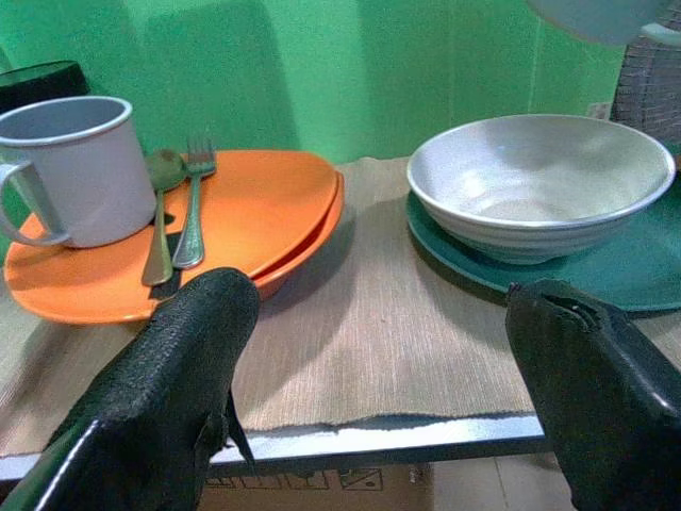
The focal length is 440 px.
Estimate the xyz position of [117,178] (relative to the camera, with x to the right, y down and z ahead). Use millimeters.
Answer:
(-143, -50, 272)

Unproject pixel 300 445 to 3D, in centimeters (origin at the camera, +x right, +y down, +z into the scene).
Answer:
(-2.3, 9.5, 22.2)

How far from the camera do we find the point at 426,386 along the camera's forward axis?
0.768 feet

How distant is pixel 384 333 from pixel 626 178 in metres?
0.183

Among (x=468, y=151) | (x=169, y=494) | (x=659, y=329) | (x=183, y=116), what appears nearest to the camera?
(x=169, y=494)

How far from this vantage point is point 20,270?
257 mm

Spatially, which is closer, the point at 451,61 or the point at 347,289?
the point at 347,289

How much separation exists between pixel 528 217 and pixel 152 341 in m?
0.294

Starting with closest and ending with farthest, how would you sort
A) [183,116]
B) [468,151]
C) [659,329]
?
[659,329], [468,151], [183,116]

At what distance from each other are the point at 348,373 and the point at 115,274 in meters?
0.151

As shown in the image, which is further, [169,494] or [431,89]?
[431,89]

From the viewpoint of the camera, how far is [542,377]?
0.280 feet

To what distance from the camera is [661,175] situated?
0.251 metres

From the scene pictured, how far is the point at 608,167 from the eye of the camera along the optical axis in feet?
0.956

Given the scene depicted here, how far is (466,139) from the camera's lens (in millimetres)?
341

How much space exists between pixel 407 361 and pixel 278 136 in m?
0.291

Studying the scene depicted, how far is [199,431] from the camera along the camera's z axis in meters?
0.072

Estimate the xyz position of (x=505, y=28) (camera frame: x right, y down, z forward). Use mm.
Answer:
(147, -210, 397)

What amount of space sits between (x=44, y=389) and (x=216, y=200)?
0.531ft

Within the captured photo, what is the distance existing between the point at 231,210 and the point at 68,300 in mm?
118

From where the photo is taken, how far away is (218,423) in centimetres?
7.8

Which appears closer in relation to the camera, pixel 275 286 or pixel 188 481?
pixel 188 481

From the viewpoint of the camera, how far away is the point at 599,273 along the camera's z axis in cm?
27.5
